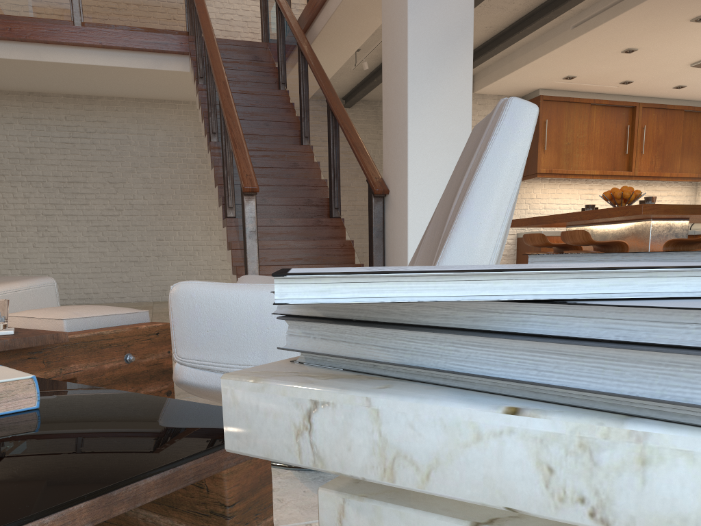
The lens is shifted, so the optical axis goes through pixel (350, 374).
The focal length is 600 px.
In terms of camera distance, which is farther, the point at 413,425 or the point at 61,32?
the point at 61,32

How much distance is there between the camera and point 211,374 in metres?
1.38

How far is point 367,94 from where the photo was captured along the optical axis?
30.0 ft

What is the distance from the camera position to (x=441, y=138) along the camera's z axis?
380 cm

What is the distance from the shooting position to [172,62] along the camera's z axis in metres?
7.24

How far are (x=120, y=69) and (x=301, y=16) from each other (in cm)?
233

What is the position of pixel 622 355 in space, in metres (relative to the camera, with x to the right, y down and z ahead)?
(0.13, -0.01, 0.28)

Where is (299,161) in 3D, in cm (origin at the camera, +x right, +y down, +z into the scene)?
(-48, -199, 561)

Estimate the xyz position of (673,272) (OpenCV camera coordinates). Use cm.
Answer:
(17, -5, 31)

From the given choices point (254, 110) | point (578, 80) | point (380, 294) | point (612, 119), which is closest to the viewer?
point (380, 294)

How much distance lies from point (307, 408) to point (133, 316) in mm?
1995

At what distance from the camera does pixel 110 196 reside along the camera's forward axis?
8553mm

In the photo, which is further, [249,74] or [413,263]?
[249,74]

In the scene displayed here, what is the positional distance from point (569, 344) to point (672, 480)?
0.26 feet

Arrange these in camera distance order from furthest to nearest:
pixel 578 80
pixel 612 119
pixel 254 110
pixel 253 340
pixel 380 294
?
pixel 612 119
pixel 578 80
pixel 254 110
pixel 253 340
pixel 380 294

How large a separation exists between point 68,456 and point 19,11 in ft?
26.1

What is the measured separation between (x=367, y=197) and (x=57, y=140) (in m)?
6.02

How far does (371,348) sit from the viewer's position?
40 cm

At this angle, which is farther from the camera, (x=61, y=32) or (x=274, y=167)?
(x=61, y=32)

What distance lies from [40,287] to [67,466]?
2.38m

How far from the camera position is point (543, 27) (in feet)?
21.5

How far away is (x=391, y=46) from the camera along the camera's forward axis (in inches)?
152

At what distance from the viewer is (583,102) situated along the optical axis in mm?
8334
